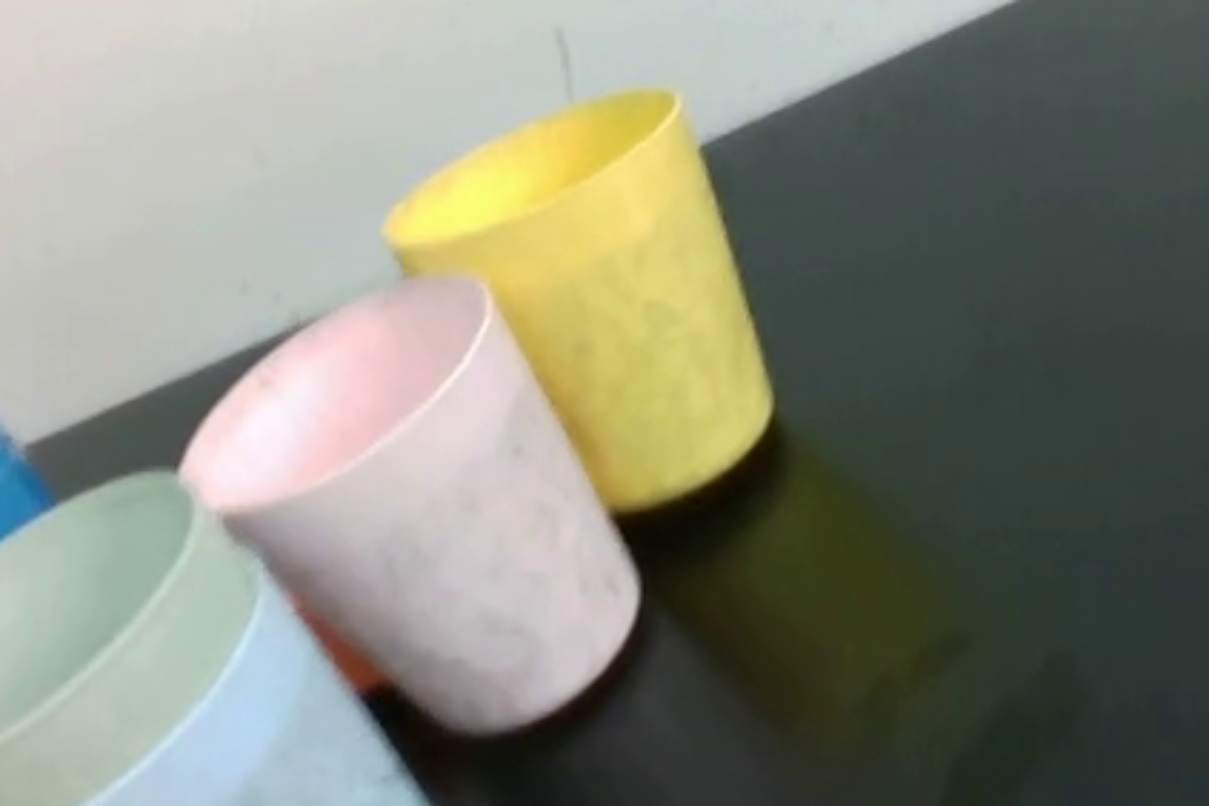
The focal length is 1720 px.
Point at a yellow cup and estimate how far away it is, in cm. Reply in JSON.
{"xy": [581, 210], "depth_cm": 34.3}
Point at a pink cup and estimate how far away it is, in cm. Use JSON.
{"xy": [392, 458], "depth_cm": 30.6}
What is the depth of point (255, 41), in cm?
53.3
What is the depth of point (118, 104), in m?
0.54
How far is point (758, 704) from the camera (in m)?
0.33
